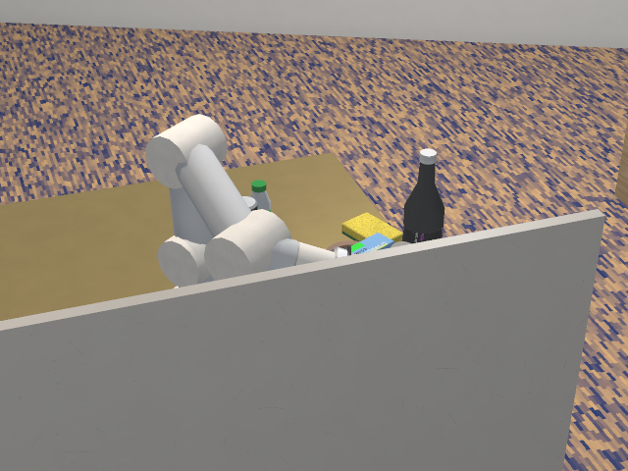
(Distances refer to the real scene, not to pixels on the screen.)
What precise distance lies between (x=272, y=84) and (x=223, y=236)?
3.090m

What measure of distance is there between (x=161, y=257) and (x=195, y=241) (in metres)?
0.080

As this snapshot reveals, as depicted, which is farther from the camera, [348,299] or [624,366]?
[624,366]

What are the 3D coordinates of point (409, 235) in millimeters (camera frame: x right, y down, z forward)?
(180, -1, 2118)

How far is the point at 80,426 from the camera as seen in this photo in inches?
58.44

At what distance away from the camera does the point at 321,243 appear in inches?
92.54

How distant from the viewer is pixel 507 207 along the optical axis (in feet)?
12.815

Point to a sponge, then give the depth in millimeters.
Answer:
(368, 228), 2356 millimeters

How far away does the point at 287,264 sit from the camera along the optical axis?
176.4 cm

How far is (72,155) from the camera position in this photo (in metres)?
4.206

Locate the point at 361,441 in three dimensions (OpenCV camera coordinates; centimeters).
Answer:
(7.1, 30.6, 167.6)

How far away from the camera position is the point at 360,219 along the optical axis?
238.6cm

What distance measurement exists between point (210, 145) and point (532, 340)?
2.117ft

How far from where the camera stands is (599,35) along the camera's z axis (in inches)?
201.02

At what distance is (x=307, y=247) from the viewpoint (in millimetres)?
1788

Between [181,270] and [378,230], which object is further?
[378,230]

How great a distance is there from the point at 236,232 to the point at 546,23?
3675 mm

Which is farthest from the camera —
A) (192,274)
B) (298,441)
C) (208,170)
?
(192,274)
